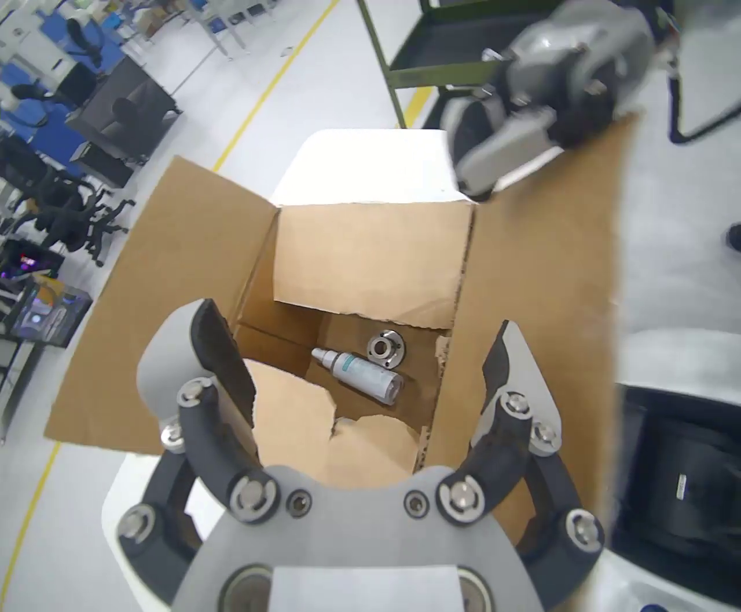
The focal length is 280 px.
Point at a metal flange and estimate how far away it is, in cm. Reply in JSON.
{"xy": [385, 348], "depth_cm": 38.3}
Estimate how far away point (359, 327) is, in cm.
42.6
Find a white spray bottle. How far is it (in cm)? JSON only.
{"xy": [359, 371], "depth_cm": 36.3}
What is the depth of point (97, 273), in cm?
239.0
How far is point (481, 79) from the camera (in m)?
0.753
